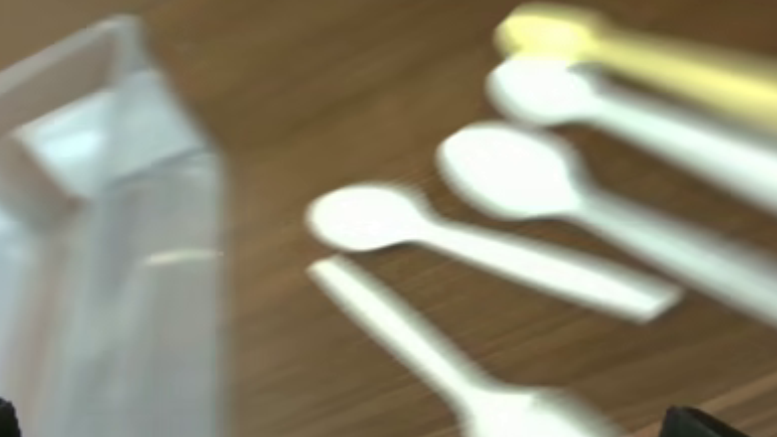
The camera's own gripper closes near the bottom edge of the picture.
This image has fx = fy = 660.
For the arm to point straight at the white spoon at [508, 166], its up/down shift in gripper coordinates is 4 cm down.
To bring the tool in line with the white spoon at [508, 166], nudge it right.
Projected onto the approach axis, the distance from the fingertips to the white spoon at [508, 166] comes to 20 cm.
